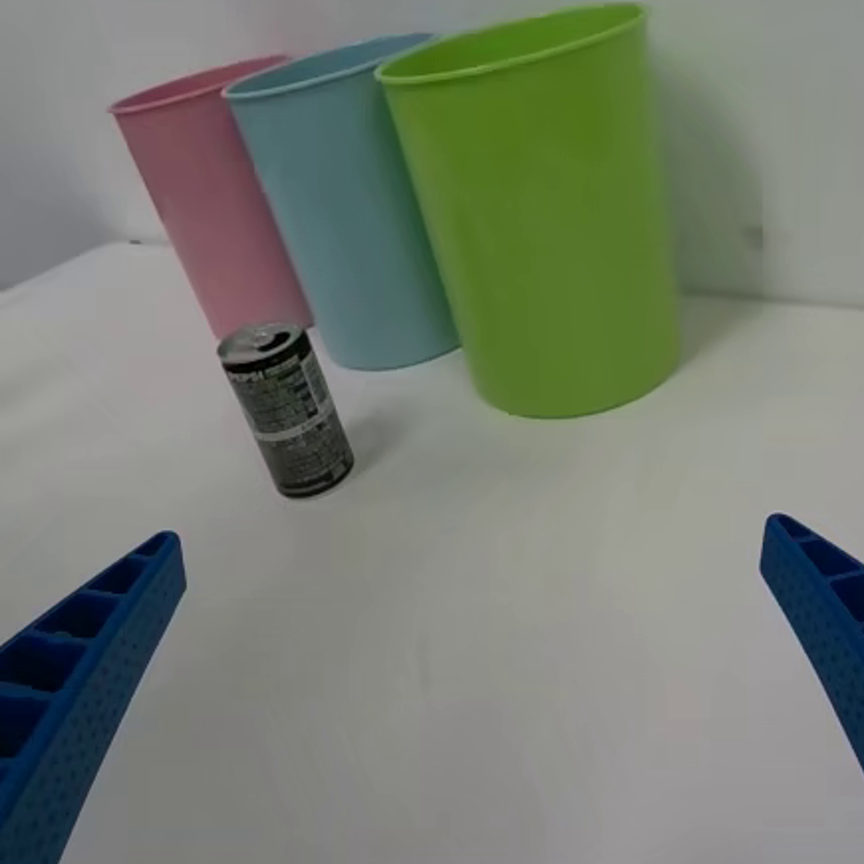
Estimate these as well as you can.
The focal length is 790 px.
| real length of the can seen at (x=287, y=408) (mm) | 109 |
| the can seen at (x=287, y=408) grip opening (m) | 0.050 |
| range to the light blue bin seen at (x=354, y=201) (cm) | 53.8 |
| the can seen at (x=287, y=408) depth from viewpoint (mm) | 453 |
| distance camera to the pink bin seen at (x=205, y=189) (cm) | 63.3 |
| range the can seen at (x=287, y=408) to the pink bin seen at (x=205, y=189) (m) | 0.263 |
